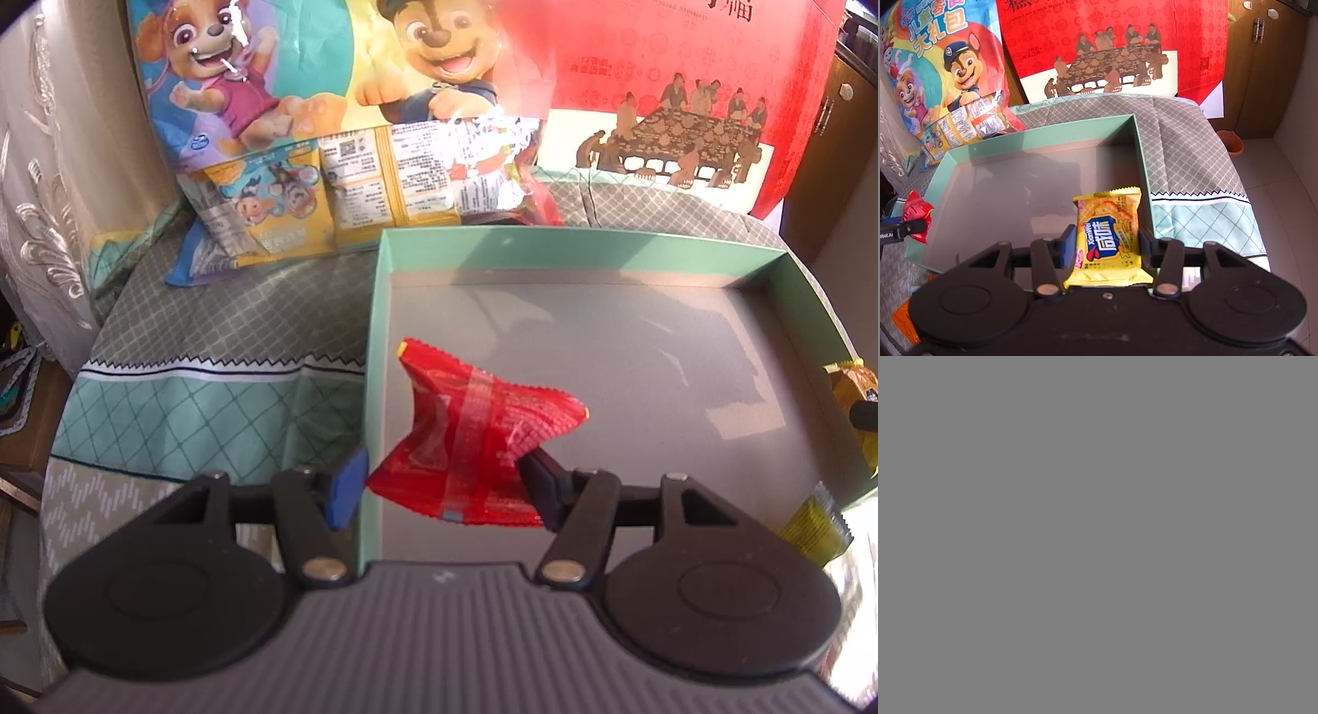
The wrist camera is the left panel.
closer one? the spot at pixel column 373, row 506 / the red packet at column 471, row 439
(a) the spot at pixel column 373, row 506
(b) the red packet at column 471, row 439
b
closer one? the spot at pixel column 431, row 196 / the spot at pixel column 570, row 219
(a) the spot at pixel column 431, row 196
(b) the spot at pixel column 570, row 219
a
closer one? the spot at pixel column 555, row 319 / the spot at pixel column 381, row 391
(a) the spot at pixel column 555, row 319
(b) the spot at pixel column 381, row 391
b
